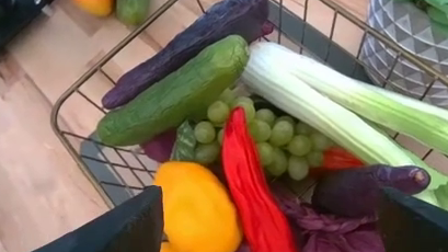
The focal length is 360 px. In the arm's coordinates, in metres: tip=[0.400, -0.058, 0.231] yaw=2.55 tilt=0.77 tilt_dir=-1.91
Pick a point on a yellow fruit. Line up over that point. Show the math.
Yellow fruit: pixel (196, 212)
Going straight down, the gripper lands at: (309, 247)
Error right in the image ≈ -0.068 m
Error up in the image ≈ 0.021 m
Image right, in the arm's axes = (cos(yaw), sin(yaw)) = (cos(2.55), sin(2.55)) = (-0.830, 0.558)
Image up, in the arm's axes = (-sin(yaw), cos(yaw)) = (-0.558, -0.830)
Move = error right · image right + error up · image up = -0.068 · (-0.830, 0.558) + 0.021 · (-0.558, -0.830) = (0.045, -0.055) m
Target = tip + move = (0.400, -0.058) + (0.045, -0.055) = (0.445, -0.113) m
Distance to move = √(0.045² + (-0.055)²) = 0.071 m
Lined up already (within 0.02 m)? 0.071 ≥ 0.02, so no
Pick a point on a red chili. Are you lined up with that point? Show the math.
Red chili: pixel (253, 199)
Going straight down, the gripper lands at: (309, 247)
Error right in the image ≈ -0.034 m
Error up in the image ≈ 0.030 m
Image right, in the arm's axes = (cos(yaw), sin(yaw)) = (cos(2.55), sin(2.55)) = (-0.830, 0.558)
Image up, in the arm's axes = (-sin(yaw), cos(yaw)) = (-0.558, -0.830)
Move = error right · image right + error up · image up = -0.034 · (-0.830, 0.558) + 0.030 · (-0.558, -0.830) = (0.011, -0.044) m
Target = tip + move = (0.400, -0.058) + (0.011, -0.044) = (0.411, -0.102) m
Distance to move = √(0.011² + (-0.044)²) = 0.045 m
Lined up (within 0.02 m)? 0.045 ≥ 0.02, so no
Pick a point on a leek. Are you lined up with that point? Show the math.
Leek: pixel (392, 126)
Going straight down, the gripper lands at: (309, 247)
Error right in the image ≈ 0.061 m
Error up in the image ≈ 0.070 m
Image right, in the arm's axes = (cos(yaw), sin(yaw)) = (cos(2.55), sin(2.55)) = (-0.830, 0.558)
Image up, in the arm's axes = (-sin(yaw), cos(yaw)) = (-0.558, -0.830)
Move = error right · image right + error up · image up = 0.061 · (-0.830, 0.558) + 0.070 · (-0.558, -0.830) = (-0.090, -0.024) m
Target = tip + move = (0.400, -0.058) + (-0.090, -0.024) = (0.310, -0.082) m
Distance to move = √((-0.090)² + (-0.024)²) = 0.093 m
Lined up (within 0.02 m)? 0.093 ≥ 0.02, so no
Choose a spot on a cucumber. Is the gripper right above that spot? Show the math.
Cucumber: pixel (176, 91)
Going straight down, the gripper lands at: (309, 247)
Error right in the image ≈ -0.087 m
Error up in the image ≈ 0.112 m
Image right, in the arm's axes = (cos(yaw), sin(yaw)) = (cos(2.55), sin(2.55)) = (-0.830, 0.558)
Image up, in the arm's axes = (-sin(yaw), cos(yaw)) = (-0.558, -0.830)
Move = error right · image right + error up · image up = -0.087 · (-0.830, 0.558) + 0.112 · (-0.558, -0.830) = (0.010, -0.142) m
Target = tip + move = (0.400, -0.058) + (0.010, -0.142) = (0.410, -0.200) m
Distance to move = √(0.010² + (-0.142)²) = 0.142 m
Lined up (within 0.02 m)? 0.142 ≥ 0.02, so no
